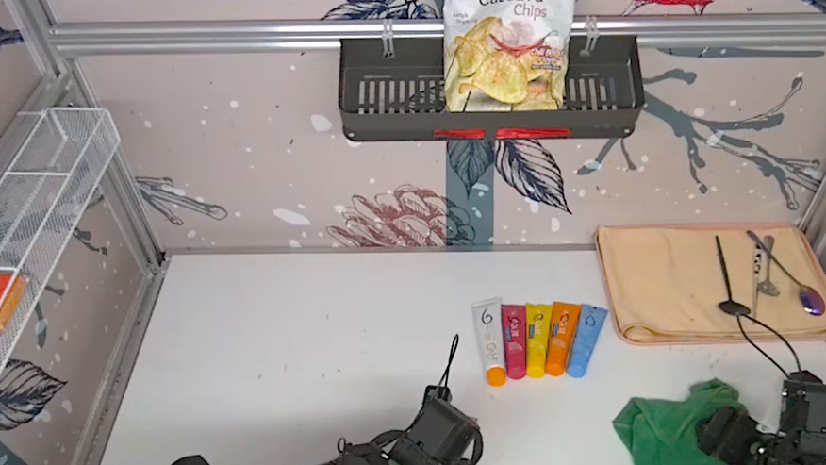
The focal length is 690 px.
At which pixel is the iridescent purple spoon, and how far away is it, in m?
(812, 303), 1.147 m
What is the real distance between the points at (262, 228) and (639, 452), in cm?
75.9
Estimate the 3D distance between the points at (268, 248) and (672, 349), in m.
0.74
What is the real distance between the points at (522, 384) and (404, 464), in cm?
35.9
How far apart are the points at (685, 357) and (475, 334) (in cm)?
33.3
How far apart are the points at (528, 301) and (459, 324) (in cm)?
12.6
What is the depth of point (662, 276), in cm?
118.6
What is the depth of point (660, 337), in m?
1.09
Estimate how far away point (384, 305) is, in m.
1.16
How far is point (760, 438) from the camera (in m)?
0.83
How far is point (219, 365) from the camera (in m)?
1.08
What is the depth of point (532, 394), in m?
1.04
